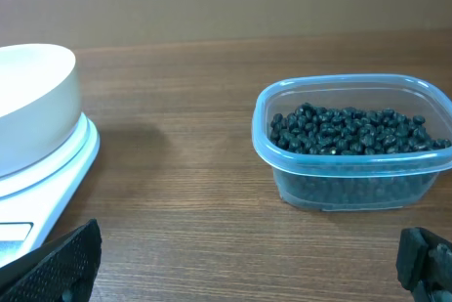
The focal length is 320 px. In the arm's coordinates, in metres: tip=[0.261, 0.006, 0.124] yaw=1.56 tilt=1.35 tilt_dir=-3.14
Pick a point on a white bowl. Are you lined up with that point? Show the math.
White bowl: at (11, 83)
Where the gripper would land if lowered vertically: below the picture
Gap right in the picture: about -0.274 m
Gap up in the picture: about 0.245 m
Picture right, in the arm's axes = (cos(yaw), sin(yaw)) = (cos(1.56), sin(1.56)) = (0.011, 1.000)
Picture up, in the arm's axes = (-sin(yaw), cos(yaw)) = (-1.000, 0.011)
Move = gap right * picture right + gap up * picture up = -0.274 * (0.011, 1.000) + 0.245 * (-1.000, 0.011) = (-0.248, -0.271) m
New position = tip + move = (0.261, 0.006) + (-0.248, -0.271) = (0.013, -0.265) m
Distance to move = sqrt((-0.248)^2 + (-0.271)^2) = 0.367 m
Lined up (within 0.02 m)? 0.367 >= 0.02, so no
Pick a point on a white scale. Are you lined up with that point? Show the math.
White scale: at (5, 209)
Where the gripper would land if lowered vertically: below the picture
Gap right in the picture: about -0.216 m
Gap up in the picture: about 0.110 m
Picture right, in the arm's axes = (cos(yaw), sin(yaw)) = (cos(1.56), sin(1.56)) = (0.011, 1.000)
Picture up, in the arm's axes = (-sin(yaw), cos(yaw)) = (-1.000, 0.011)
Move = gap right * picture right + gap up * picture up = -0.216 * (0.011, 1.000) + 0.110 * (-1.000, 0.011) = (-0.112, -0.215) m
New position = tip + move = (0.261, 0.006) + (-0.112, -0.215) = (0.149, -0.209) m
Distance to move = sqrt((-0.112)^2 + (-0.215)^2) = 0.242 m
Lined up (within 0.02 m)? 0.242 >= 0.02, so no
